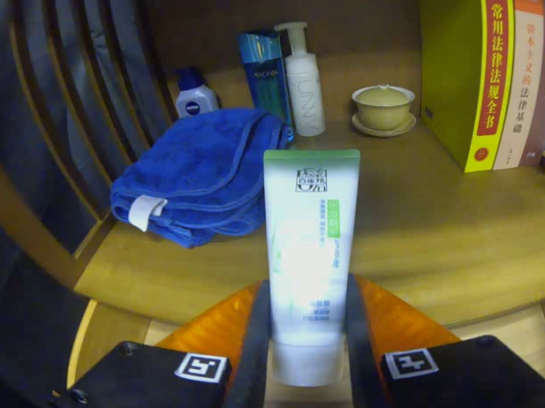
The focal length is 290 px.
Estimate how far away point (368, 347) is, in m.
0.07
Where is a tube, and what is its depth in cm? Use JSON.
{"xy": [309, 253], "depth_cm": 11.4}
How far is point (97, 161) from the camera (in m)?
0.26
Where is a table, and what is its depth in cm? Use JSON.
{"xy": [442, 228], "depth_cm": 23.2}
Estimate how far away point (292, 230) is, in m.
0.11
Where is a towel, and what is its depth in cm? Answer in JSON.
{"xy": [199, 174], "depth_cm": 24.8}
